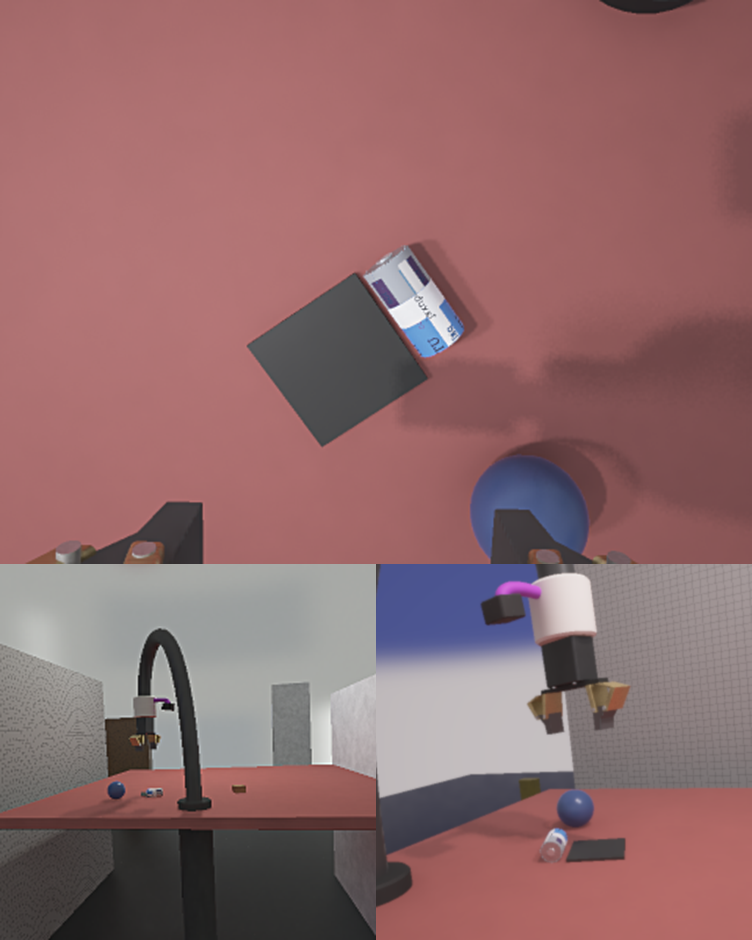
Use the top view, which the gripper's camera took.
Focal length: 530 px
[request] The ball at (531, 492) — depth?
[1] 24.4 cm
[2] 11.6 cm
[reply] [1] 24.4 cm
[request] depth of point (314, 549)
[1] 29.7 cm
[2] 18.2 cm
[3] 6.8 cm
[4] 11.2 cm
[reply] [1] 29.7 cm
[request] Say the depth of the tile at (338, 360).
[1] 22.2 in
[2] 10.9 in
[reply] [2] 10.9 in
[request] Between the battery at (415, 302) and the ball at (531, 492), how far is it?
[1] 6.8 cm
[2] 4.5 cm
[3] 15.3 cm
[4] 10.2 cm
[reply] [4] 10.2 cm
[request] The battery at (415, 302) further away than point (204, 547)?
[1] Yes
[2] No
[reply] [2] No
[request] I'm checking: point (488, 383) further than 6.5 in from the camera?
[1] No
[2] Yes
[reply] [2] Yes
